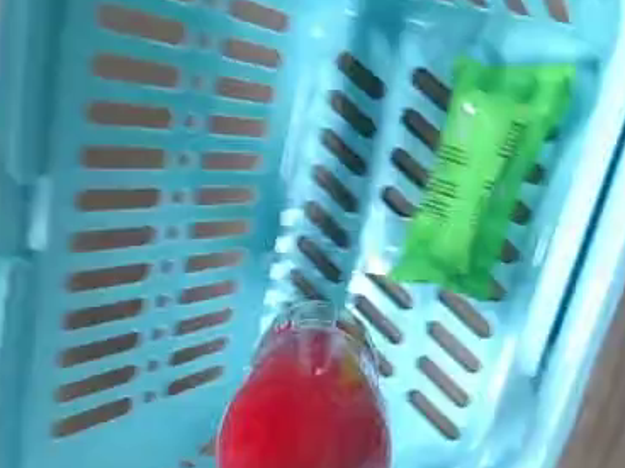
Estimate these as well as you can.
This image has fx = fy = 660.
* **point-to-point distance the spot at pixel (50, 295)–the cola bottle at (299, 448):** 0.177m
* **depth reading for the green snack at (476, 175):** 0.311m
* **distance from camera to the spot at pixel (148, 236):** 0.327m
* **the cola bottle at (299, 448) range from camera:** 0.154m
* **closest to lens, the spot at pixel (124, 287) or the spot at pixel (367, 228):** the spot at pixel (124, 287)
* **the spot at pixel (114, 302) camera range:** 0.322m
